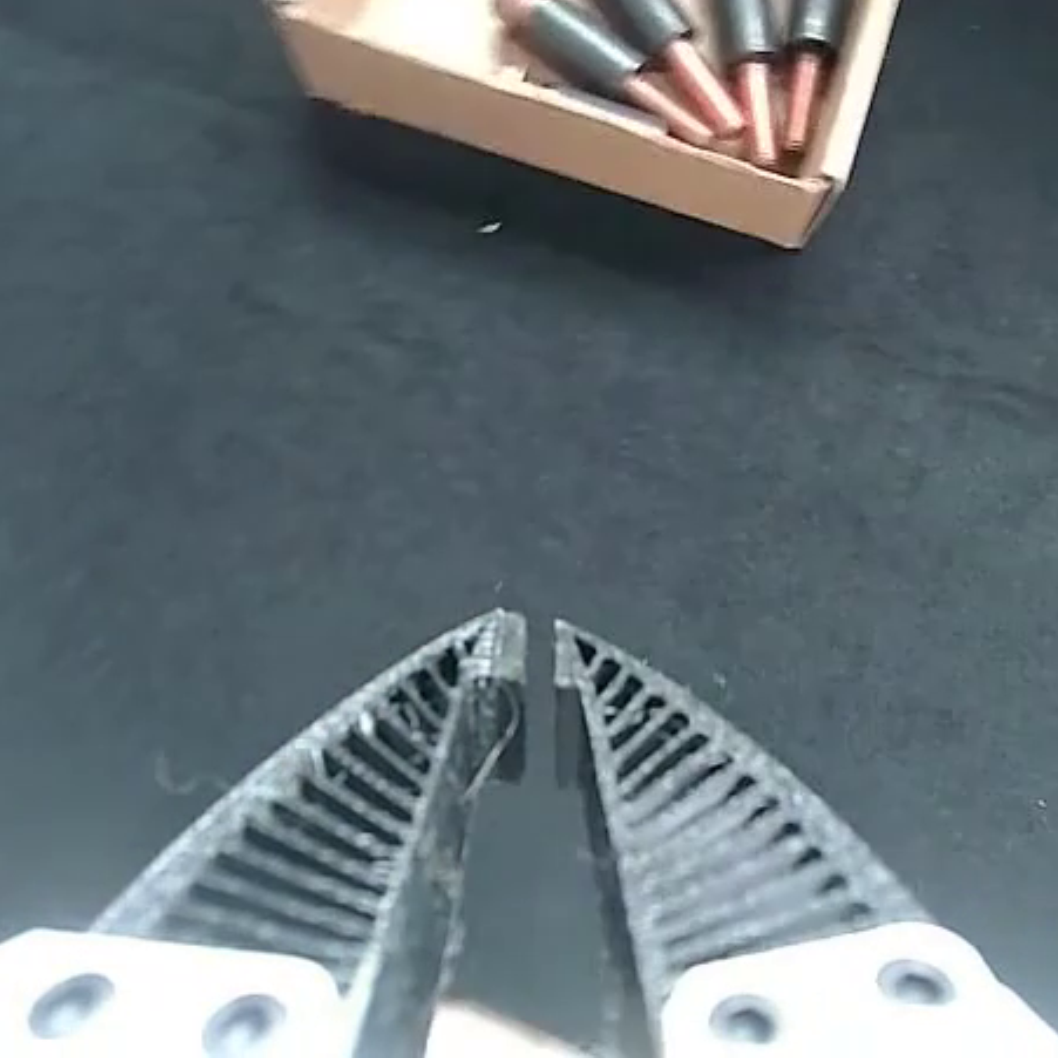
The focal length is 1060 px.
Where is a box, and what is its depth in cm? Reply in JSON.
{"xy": [510, 120], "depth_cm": 29.7}
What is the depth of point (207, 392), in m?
0.312
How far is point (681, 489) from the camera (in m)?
0.311
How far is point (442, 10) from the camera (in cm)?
32.6
